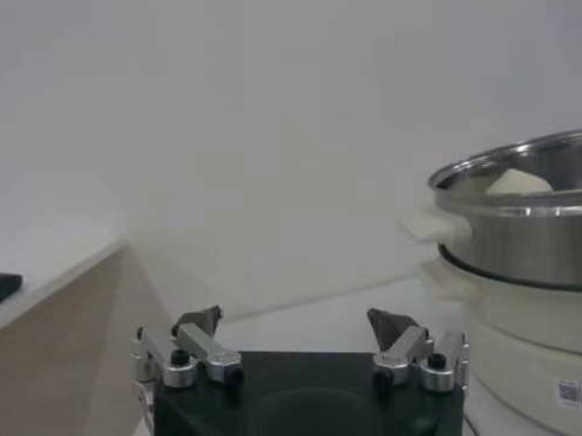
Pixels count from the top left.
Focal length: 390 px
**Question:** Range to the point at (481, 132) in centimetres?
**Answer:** approx. 64.7 cm

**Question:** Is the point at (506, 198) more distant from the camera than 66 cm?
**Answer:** nope

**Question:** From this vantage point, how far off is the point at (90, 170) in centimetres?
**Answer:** approx. 68.0 cm

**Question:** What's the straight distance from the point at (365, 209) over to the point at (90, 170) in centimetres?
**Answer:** approx. 49.0 cm

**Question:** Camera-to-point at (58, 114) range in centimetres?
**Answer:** approx. 65.7 cm

